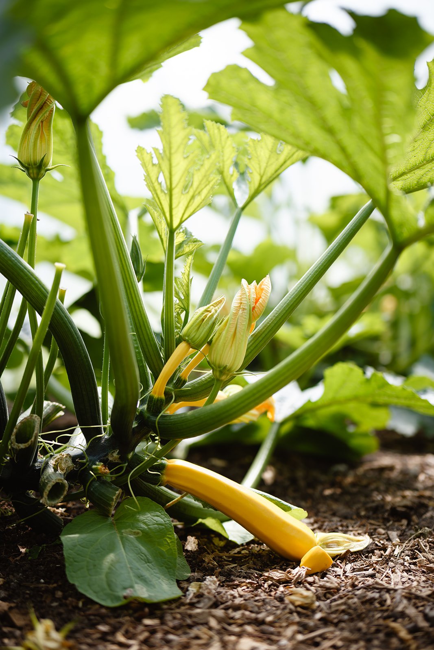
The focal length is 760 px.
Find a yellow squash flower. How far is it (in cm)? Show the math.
Location: (238, 329)
Opposite edges: (214, 377), (267, 276)
Size in pixels = sqrt((267 - 214)**2 + (377 - 276)**2) = 114 px
Actual size ~ 11.0 cm
Distance = focal length * actual size / size in pixels = 760 * 11.0 / 114 = 73.3 cm
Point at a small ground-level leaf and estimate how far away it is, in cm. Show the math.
Location: (123, 554)
Opposite edges: (64, 550), (185, 567)
Size in pixels = sqrt((185 - 64)**2 + (567 - 550)**2) = 122 px
Actual size ~ 11.4 cm
Distance = focal length * actual size / size in pixels = 760 * 11.4 / 122 = 71.0 cm
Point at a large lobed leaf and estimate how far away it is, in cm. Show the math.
Location: (177, 170)
Opposite edges: (173, 97), (179, 226)
Size in pixels = sqrt((179 - 173)**2 + (226 - 97)**2) = 129 px
Actual size ~ 13.4 cm
Distance = focal length * actual size / size in pixels = 760 * 13.4 / 129 = 78.9 cm
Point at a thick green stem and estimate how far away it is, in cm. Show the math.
Location: (108, 290)
Opposite edges: (80, 121), (127, 448)
Size in pixels = sqrt((127 - 80)**2 + (448 - 121)**2) = 330 px
Actual size ~ 29.1 cm
Distance = focal length * actual size / size in pixels = 760 * 29.1 / 330 = 67.0 cm
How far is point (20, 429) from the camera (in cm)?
71.1
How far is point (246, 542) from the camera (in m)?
0.876
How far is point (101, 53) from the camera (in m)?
0.635
